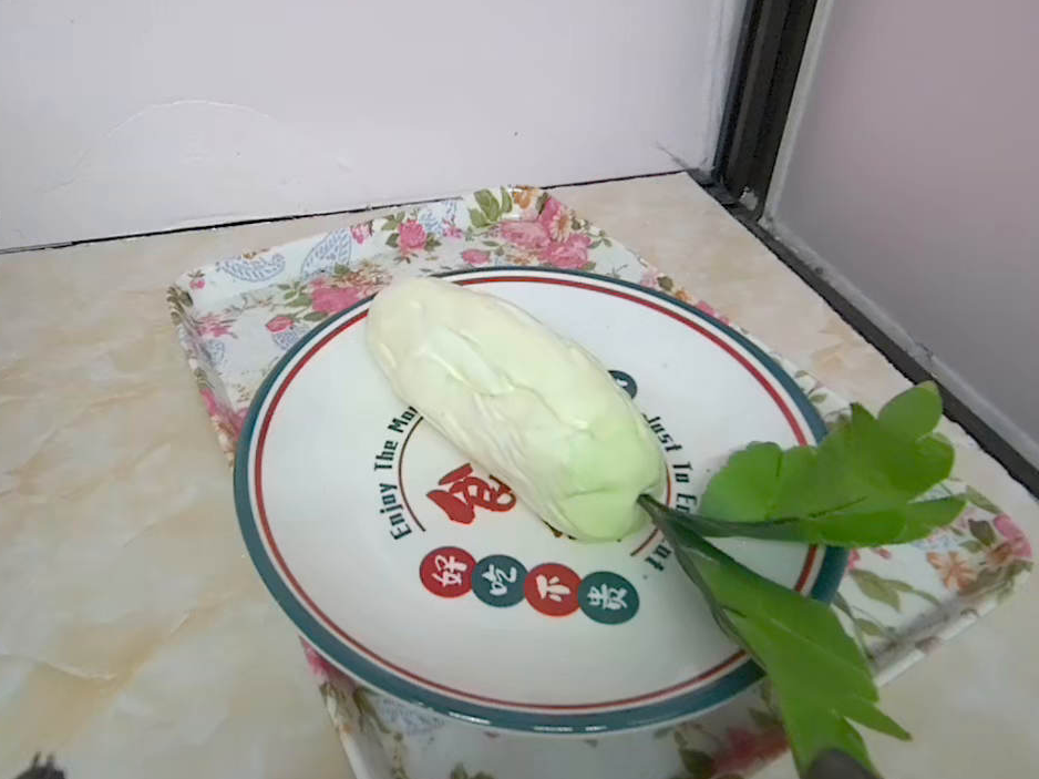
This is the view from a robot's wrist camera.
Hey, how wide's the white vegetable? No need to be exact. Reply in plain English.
In reality, the white vegetable is 5 centimeters wide.
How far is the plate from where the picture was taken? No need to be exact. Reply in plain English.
The z-distance from the camera to the plate is 23 centimeters.
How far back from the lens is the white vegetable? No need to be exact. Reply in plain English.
Looking through the camera, the white vegetable is about 25 centimeters away.
